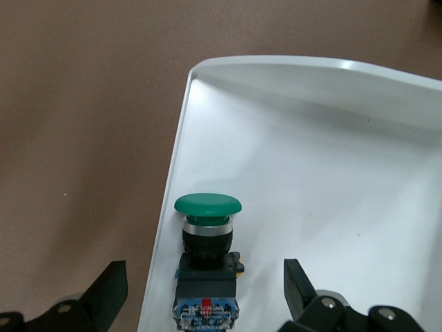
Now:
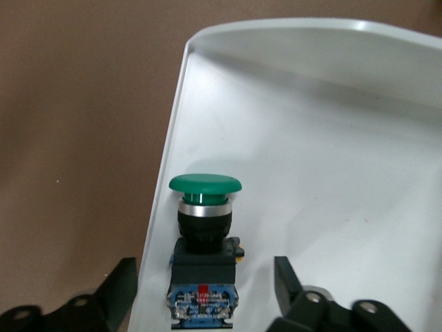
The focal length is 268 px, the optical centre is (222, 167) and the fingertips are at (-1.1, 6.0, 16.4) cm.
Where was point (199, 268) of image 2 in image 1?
[202, 283]
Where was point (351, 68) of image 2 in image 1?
[343, 97]
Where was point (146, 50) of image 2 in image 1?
[149, 69]
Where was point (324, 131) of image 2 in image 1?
[318, 152]
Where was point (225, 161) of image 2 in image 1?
[226, 180]
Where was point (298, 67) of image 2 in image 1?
[294, 94]
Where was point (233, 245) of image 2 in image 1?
[233, 261]
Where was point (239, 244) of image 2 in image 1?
[239, 259]
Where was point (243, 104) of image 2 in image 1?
[243, 127]
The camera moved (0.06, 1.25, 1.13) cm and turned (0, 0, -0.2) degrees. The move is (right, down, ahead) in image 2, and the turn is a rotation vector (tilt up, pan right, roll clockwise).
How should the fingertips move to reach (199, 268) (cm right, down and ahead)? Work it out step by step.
Match in image 1: (202, 283)
Lens distortion: small, but the shift is too small to rely on once the turn is undone
Estimated depth ≈ 13.4 cm
Right of the camera = (x - centre x) · depth / focal length = (199 - 222) · 13.4 / 268 = -1.1 cm
Down from the camera = (y - centre y) · depth / focal length = (268 - 167) · 13.4 / 268 = 5.1 cm
Offset = (right, down, depth) - fingertips = (-1.1, 5.1, 13.4) - (-1.1, 6.0, 16.4) = (0.0, -0.9, -3.0) cm
Between the fingers? maybe
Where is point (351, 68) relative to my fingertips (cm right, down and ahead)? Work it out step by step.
Match in image 1: (343, 97)
Lens distortion: small
Corrected for the turn = (343, 97) rotated by (0, 0, 0.2) degrees = (343, 97)
Parallax in y = 97 - 68 = 29 px
Pixels from centre = 97 - 167 = -70 px
Depth = (focal length · move down - pixels from centre · move ahead) / parallax = (268 · 1.25 - (-70) · 1.13) / 29 = (335 - (-79.1)) / 29 = 414.1 / 29 = 14.3 cm
Right of the camera = (x - centre x) · depth / focal length = (351 - 222) · 14.3 / 268 = 6.9 cm
Down from the camera = (y - centre y) · depth / focal length = (68 - 167) · 14.3 / 268 = -5.3 cm
Offset = (right, down, depth) - fingertips = (6.9, -5.3, 14.3) - (-1.1, 6.0, 16.4) = (8.0, -11.3, -2.1) cm
Between the fingers? no
